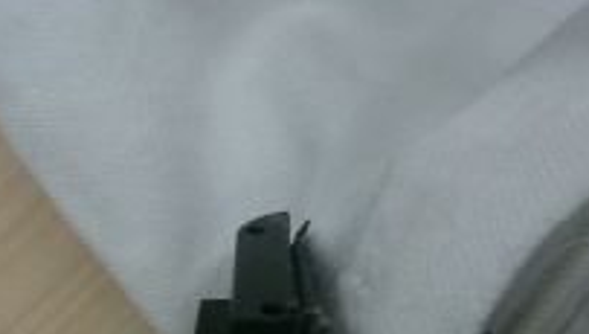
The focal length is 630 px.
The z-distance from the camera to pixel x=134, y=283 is 127 mm.
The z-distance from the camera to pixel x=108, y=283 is 149 mm.
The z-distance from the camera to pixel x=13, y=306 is 155 mm.
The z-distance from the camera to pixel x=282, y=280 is 85 mm.
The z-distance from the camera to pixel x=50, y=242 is 162 mm.
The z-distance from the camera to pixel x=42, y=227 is 165 mm.
